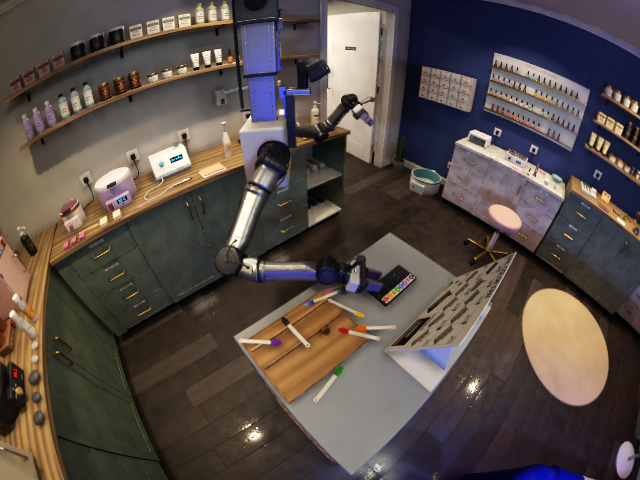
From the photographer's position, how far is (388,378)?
2.158 ft

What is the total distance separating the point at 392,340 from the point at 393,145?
3.161 metres

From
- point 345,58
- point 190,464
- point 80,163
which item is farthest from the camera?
point 345,58

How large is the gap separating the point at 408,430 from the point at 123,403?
1.629 m

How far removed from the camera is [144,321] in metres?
1.625

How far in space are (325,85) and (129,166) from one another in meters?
1.768

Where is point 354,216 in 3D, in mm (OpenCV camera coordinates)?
(344, -234, 2589)

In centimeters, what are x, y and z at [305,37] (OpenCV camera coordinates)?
(-11.9, -166.2, 169.9)

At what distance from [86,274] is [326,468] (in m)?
1.728

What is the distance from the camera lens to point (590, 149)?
133.6 cm

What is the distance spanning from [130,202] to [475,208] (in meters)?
2.990

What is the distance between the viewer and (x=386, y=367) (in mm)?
684

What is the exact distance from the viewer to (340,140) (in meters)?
2.077

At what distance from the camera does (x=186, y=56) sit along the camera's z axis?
4.108 feet

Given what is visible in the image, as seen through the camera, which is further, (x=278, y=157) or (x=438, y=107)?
(x=438, y=107)

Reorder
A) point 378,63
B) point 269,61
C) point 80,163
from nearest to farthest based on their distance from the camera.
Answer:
point 269,61
point 80,163
point 378,63

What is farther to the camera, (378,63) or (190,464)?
(378,63)

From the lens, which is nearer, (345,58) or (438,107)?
(438,107)

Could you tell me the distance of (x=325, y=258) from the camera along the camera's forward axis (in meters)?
0.835

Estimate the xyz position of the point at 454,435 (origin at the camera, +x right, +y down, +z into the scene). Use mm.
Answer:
(786, 1143, 1085)

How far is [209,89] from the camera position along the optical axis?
1501 mm

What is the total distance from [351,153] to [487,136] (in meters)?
1.983

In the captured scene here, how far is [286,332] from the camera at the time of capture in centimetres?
76.7
